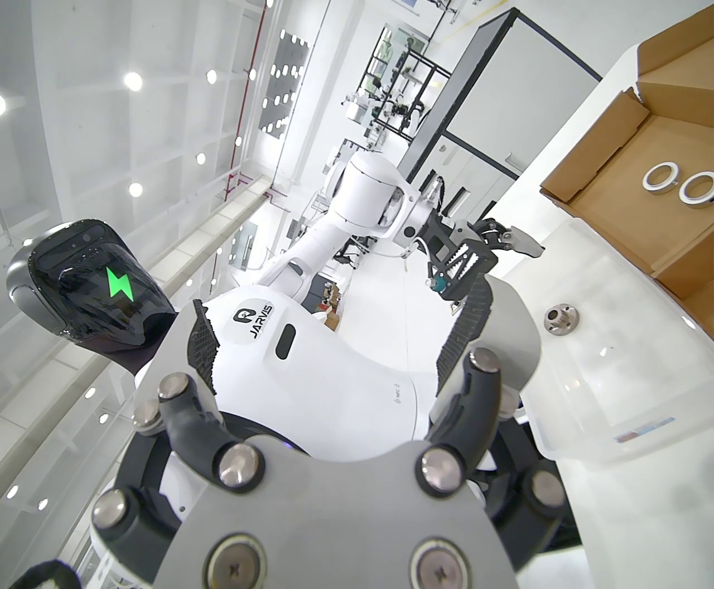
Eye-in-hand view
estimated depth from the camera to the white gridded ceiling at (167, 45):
343cm
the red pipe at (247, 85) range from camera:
513cm
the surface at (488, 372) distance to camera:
7cm
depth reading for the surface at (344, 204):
37cm
